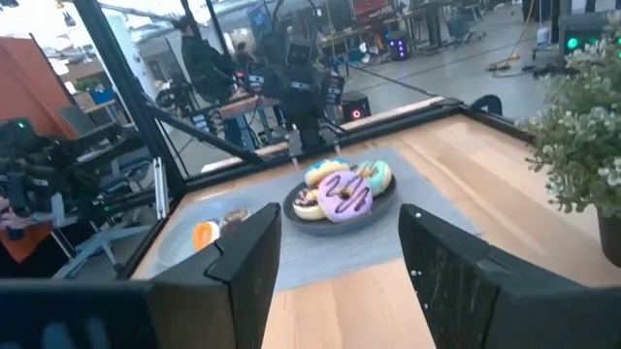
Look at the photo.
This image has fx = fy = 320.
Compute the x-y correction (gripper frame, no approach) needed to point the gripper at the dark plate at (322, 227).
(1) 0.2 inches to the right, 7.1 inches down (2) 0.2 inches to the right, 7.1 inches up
(1)
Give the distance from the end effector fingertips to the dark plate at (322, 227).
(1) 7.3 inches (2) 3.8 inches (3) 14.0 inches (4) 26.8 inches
(3)
